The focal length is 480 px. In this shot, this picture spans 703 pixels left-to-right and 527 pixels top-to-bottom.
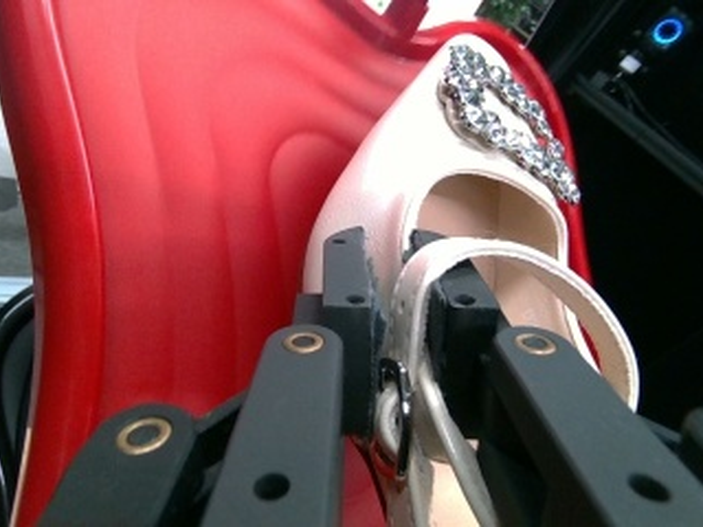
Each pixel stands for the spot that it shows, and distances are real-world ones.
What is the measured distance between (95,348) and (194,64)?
0.090m

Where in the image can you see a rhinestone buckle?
(506, 117)

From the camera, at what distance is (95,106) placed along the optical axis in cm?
12.0

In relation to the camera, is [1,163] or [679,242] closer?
[679,242]

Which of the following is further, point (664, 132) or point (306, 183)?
point (664, 132)

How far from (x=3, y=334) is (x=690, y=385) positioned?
131.0 centimetres

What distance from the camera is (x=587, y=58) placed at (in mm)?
1210

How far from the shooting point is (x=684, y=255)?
1.099 meters

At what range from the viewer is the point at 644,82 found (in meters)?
1.165

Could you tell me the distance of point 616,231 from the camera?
1.212m

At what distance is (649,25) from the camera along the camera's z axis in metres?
1.124

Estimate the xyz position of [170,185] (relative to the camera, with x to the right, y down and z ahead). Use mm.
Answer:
(-51, -22, 133)

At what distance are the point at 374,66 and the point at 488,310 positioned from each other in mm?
156

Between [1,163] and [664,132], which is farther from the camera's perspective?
[1,163]

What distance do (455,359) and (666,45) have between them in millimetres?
1344

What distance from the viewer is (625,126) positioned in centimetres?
116.9

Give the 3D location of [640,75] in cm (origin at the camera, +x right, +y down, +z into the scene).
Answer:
(70.5, -45.9, 117.1)

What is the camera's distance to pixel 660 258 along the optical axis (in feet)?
3.736
